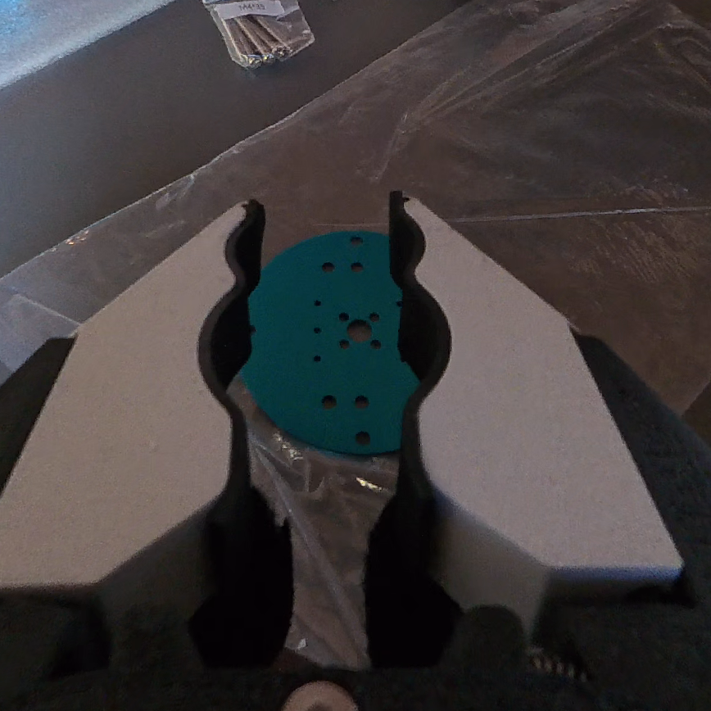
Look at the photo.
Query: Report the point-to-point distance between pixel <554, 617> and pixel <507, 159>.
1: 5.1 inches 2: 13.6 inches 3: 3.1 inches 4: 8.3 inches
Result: 4
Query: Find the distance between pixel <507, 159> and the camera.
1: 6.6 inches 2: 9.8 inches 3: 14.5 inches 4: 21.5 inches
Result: 2
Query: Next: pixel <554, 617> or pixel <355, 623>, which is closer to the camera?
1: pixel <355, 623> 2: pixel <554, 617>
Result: 2
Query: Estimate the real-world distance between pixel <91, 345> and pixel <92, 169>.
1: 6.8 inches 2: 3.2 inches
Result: 1
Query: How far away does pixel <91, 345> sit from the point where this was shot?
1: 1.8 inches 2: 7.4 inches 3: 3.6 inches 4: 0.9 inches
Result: 3
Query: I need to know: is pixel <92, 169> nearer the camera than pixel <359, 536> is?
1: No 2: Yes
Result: 1
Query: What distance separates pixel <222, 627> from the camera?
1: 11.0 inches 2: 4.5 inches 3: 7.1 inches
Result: 3
